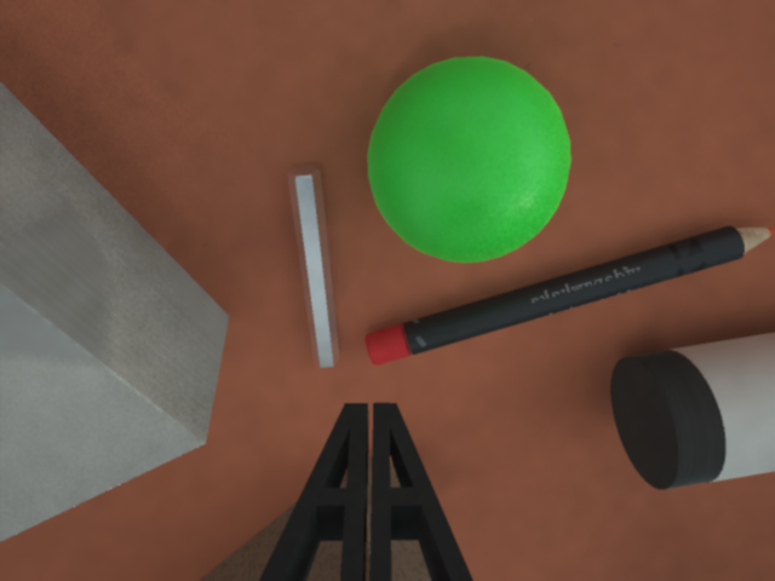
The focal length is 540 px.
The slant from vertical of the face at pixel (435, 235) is 54°.
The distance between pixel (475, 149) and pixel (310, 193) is 2.1 in.
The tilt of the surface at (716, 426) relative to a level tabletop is 41°.
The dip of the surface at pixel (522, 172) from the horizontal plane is 23°.
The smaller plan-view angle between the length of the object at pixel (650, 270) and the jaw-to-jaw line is 16°.
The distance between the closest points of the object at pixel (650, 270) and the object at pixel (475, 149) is 1.4 in.
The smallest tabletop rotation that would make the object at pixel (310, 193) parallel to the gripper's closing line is 89°.
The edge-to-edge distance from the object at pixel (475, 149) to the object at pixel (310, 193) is 0.7 in.
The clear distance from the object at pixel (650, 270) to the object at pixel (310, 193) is 0.3 in.
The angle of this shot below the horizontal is 53°.
